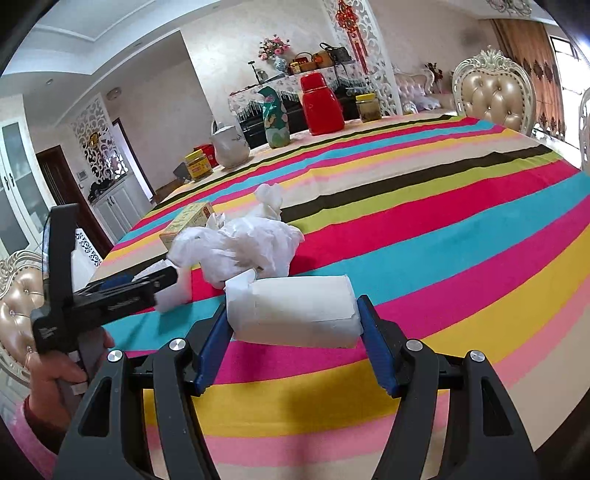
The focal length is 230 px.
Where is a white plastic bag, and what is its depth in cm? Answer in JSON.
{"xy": [257, 240], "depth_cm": 19.6}
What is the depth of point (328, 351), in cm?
15.2
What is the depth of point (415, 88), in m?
2.276
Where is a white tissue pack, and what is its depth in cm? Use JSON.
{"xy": [291, 310], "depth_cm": 10.4}
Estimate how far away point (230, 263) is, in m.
0.197
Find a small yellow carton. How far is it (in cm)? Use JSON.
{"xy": [195, 214], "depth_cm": 33.7}
